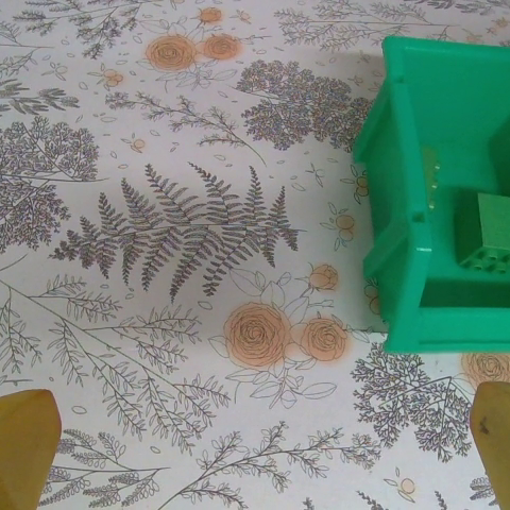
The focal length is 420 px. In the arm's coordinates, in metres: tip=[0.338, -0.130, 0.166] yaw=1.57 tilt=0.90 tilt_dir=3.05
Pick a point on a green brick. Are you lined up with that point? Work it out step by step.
Green brick: at (495, 228)
Going straight down, the gripper lands at: (233, 434)
Offset right in the picture ≈ 0.158 m
Offset up in the picture ≈ 0.113 m
Picture right, in the arm's axes = (cos(yaw), sin(yaw)) = (cos(1.57), sin(1.57)) = (0.001, 1.000)
Picture up, in the arm's axes = (-sin(yaw), cos(yaw)) = (-1.000, 0.001)
Move = offset right × picture right + offset up × picture up = 0.158 × (0.001, 1.000) + 0.113 × (-1.000, 0.001) = (-0.113, 0.158) m
Target = tip + move = (0.338, -0.130) + (-0.113, 0.158) = (0.225, 0.028) m
Distance to move = √((-0.113)² + 0.158²) = 0.194 m
Lined up (within 0.02 m)? 0.194 ≥ 0.02, so no
